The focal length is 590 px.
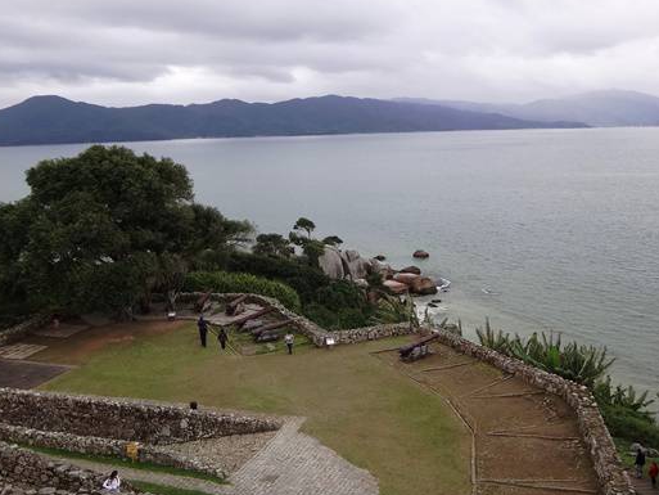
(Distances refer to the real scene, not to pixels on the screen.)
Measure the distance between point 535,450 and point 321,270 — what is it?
3970 cm

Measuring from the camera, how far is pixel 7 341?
1109 inches

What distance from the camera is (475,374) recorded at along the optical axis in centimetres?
2289

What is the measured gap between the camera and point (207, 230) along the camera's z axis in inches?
1362

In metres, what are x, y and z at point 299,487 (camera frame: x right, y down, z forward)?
(-0.79, 6.45, 15.95)

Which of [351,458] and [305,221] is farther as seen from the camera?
[305,221]

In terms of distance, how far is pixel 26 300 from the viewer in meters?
31.6

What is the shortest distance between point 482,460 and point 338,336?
10.7m

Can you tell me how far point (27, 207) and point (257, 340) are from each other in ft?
43.9

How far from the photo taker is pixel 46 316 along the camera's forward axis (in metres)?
30.5

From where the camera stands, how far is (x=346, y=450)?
58.5 feet

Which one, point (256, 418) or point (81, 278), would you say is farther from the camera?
point (81, 278)

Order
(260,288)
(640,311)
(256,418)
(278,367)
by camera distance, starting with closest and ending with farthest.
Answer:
(256,418)
(278,367)
(260,288)
(640,311)

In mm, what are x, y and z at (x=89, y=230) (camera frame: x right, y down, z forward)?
(-11256, -785, 27654)

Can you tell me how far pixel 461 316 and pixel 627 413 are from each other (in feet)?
77.5

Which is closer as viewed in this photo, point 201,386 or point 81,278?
point 201,386

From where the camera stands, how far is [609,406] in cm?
2812

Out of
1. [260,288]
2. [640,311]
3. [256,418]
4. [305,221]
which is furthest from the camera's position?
[305,221]

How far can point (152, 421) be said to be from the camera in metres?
20.6

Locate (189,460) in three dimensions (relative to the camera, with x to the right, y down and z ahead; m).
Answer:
(-4.00, 6.10, 17.03)

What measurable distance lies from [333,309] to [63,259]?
21.8 m

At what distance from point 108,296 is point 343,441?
597 inches

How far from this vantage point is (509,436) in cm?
1835
